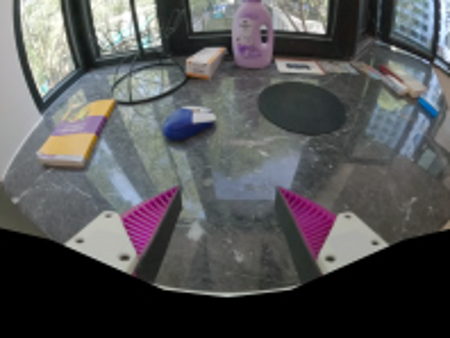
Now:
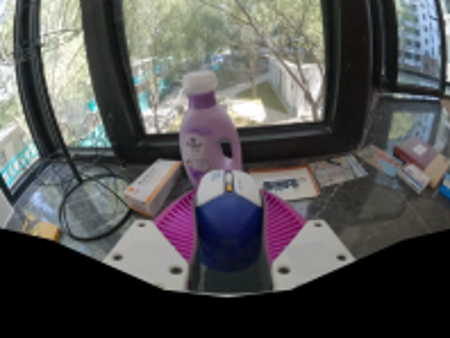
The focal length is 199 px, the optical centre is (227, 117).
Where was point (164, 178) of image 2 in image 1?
[216, 53]
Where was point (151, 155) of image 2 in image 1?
[197, 46]
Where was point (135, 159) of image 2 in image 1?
[181, 52]
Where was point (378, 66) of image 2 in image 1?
[374, 19]
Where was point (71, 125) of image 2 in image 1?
[117, 33]
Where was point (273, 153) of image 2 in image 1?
[291, 49]
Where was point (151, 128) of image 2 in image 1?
[198, 27]
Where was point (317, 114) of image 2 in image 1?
[322, 29]
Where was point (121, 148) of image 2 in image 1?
[173, 41]
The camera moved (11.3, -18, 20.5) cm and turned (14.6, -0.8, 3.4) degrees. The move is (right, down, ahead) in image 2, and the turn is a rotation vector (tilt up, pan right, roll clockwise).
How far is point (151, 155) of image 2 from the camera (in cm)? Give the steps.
Match in image 1: (197, 46)
Lens distortion: too large to triangulate
Estimated depth ~ 53.3 cm
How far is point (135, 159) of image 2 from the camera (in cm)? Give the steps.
Match in image 1: (181, 52)
Lens distortion: too large to triangulate
Estimated depth ~ 54.9 cm
